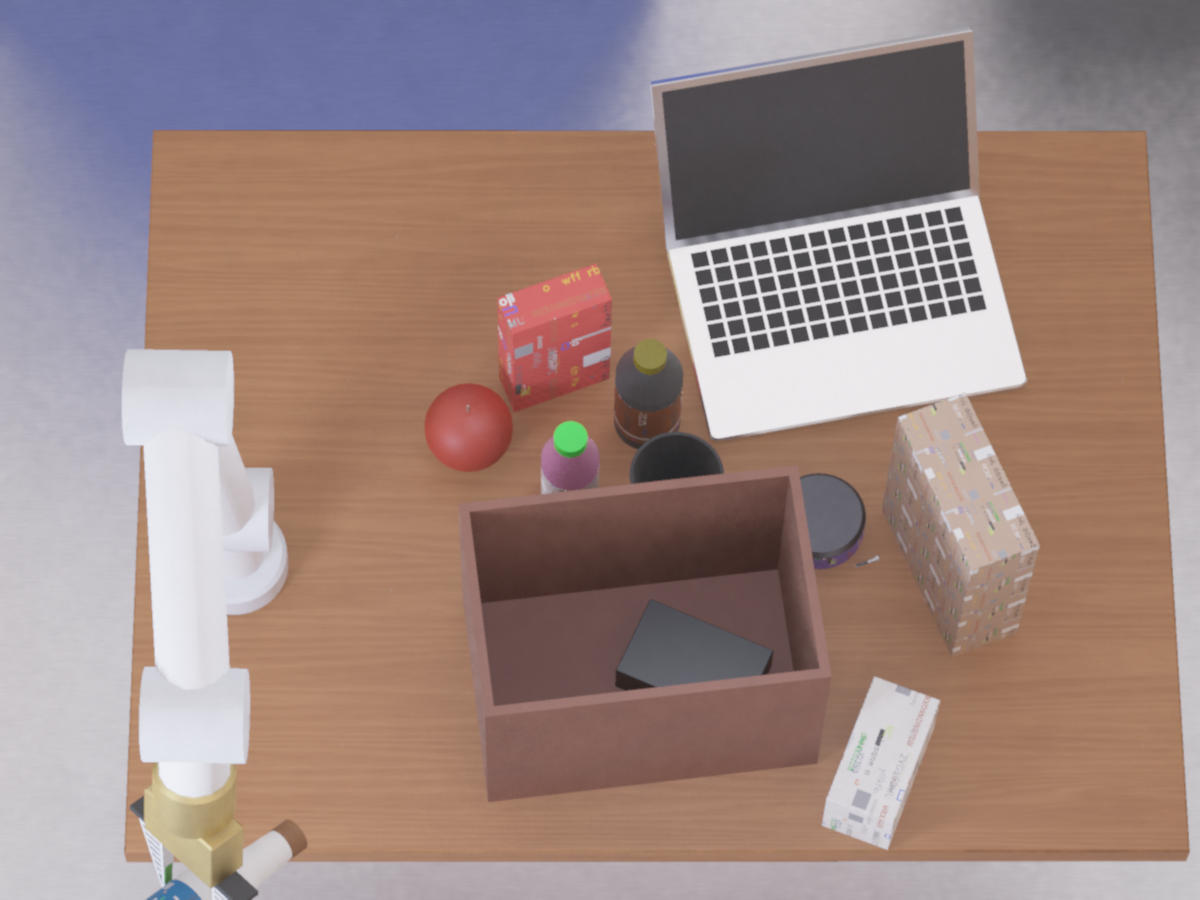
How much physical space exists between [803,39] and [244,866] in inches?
76.32

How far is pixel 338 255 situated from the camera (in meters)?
4.275

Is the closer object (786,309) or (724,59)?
(786,309)

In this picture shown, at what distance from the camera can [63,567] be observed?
5132 millimetres

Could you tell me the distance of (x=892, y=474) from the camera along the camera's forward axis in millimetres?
4082

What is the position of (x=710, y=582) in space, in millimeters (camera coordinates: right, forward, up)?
(102, 4141, -122)

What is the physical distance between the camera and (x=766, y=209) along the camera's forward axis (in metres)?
4.260

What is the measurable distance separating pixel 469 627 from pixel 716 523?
0.786ft

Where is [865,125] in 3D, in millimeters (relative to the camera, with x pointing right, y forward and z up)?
(249, 4223, 304)

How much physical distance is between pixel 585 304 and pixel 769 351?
23.9 centimetres

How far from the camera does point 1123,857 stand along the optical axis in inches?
159.78

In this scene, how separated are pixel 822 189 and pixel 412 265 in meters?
0.395

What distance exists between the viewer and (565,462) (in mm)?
4051

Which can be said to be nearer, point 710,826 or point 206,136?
point 710,826

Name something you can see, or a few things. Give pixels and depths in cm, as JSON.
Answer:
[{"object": "laptop", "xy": [832, 236], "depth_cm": 427.5}, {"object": "bottle", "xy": [647, 393], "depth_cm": 409.6}]

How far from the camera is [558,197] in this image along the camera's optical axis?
14.117ft

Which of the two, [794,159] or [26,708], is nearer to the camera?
[794,159]

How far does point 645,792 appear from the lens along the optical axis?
4.061 meters
